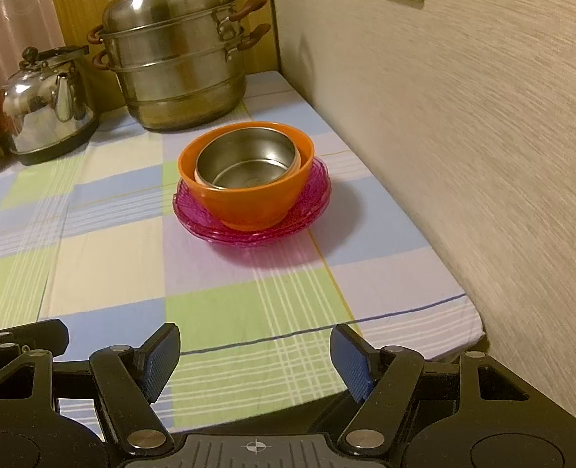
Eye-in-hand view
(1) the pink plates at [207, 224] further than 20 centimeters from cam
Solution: yes
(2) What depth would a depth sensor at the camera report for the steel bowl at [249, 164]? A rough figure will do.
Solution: 45 centimeters
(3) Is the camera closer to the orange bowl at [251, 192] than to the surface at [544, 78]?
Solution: no
